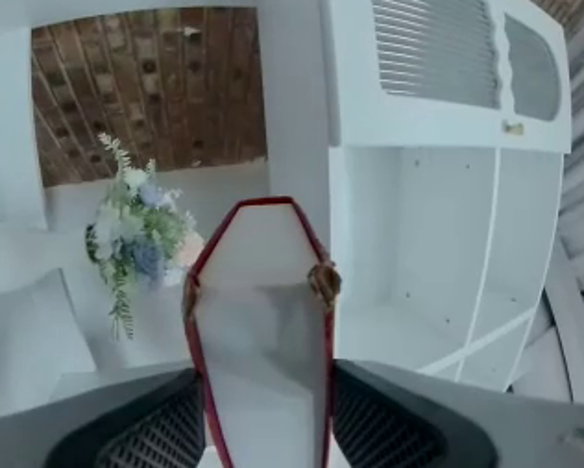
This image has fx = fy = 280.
Operator: I'm trying to tell which is farther from the camera, the book at pixel (261,378) or the surface at (420,289). Answer in a sentence.
Robot: Between the book at pixel (261,378) and the surface at (420,289), the greater distance from the camera belongs to the surface at (420,289).
Operator: which of the surface at (272,4) and the surface at (91,298) does the camera see from farther away
Answer in a sentence.
Robot: From the camera's viewpoint, the farther of the surface at (272,4) and the surface at (91,298) is the surface at (91,298).
Operator: I'd like to know which is nearer the camera: the surface at (60,158) or the surface at (270,450). Answer in a sentence.
Robot: In the comparison between the surface at (60,158) and the surface at (270,450), the closer to the camera is the surface at (270,450).
Operator: Need to know if the surface at (377,74) is further from the camera than the surface at (464,63).
Robot: no
Operator: How distant is the surface at (60,158) from the book at pixel (261,378) (inches)? Answer in a sentence.
Robot: The surface at (60,158) lies at a distance from the book at pixel (261,378) of about 40.6 inches.
